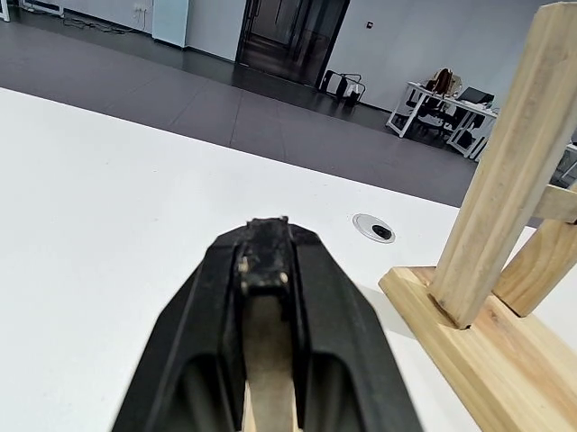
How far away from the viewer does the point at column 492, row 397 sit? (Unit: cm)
18.6
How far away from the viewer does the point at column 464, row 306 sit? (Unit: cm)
21.8
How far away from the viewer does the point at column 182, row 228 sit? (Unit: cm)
26.9
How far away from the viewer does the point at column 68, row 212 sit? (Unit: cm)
24.1
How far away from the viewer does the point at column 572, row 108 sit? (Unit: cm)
14.6
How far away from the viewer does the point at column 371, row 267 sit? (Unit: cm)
31.0
